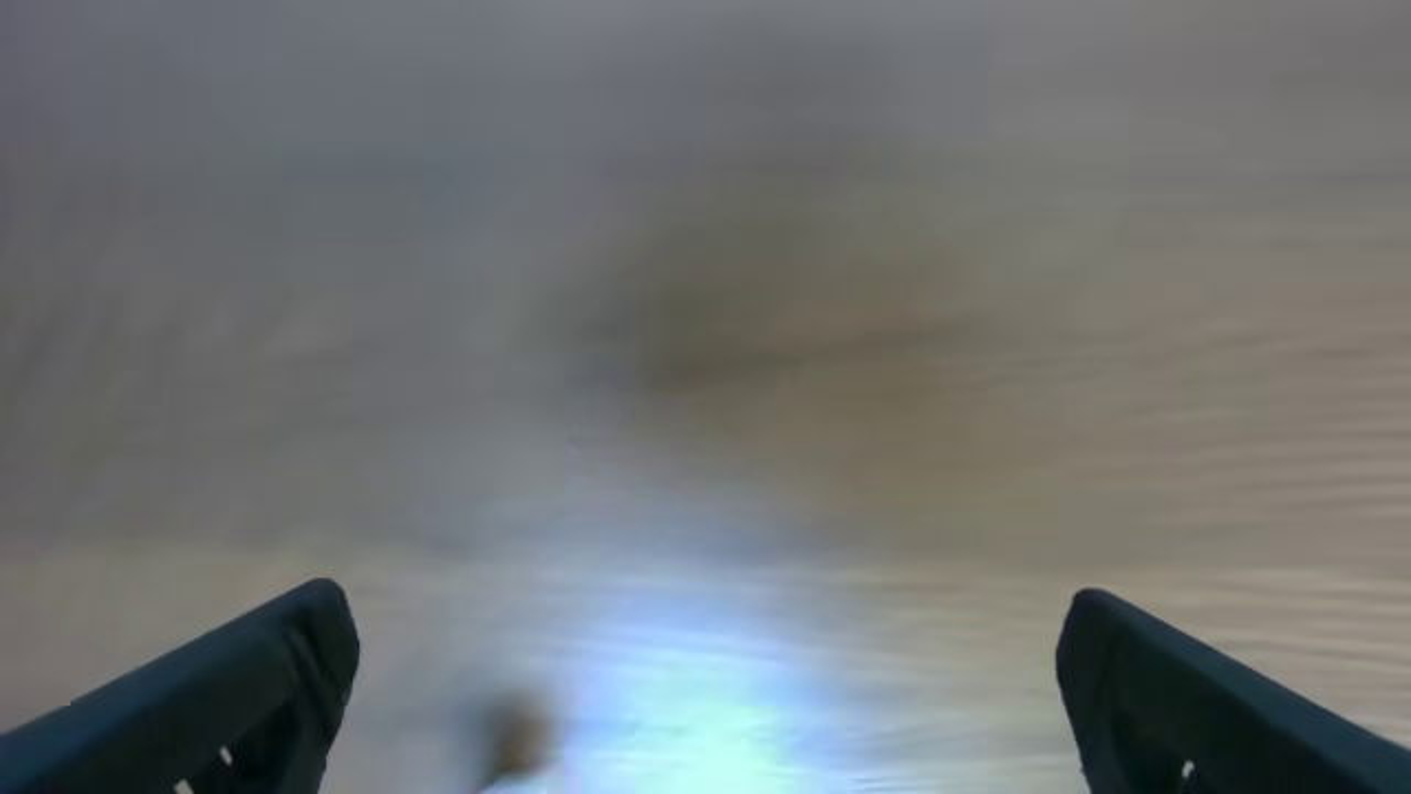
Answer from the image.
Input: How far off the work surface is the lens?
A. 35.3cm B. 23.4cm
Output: A. 35.3cm
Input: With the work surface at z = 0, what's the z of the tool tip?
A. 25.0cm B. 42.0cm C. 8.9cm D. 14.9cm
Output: A. 25.0cm
